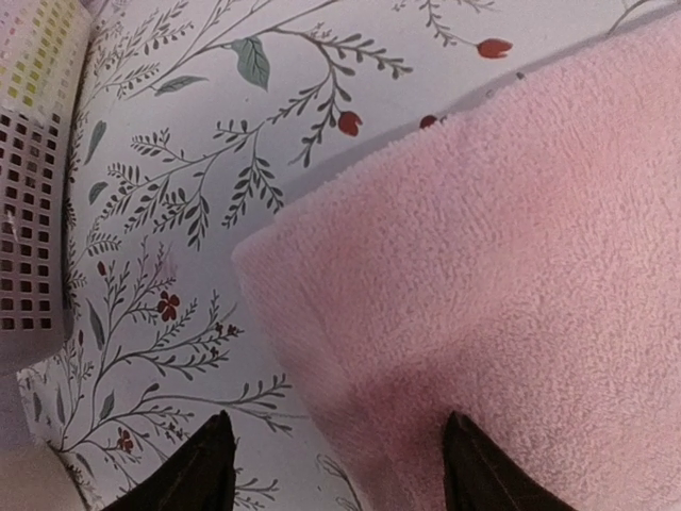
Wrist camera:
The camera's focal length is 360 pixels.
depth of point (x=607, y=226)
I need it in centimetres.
8.3 centimetres.
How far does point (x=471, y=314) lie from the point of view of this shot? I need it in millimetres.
95 millimetres.
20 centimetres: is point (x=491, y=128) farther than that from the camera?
No.
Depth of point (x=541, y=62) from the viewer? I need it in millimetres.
95 millimetres.
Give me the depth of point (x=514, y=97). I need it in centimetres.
9.1 centimetres.
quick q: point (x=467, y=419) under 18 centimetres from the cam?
Yes.
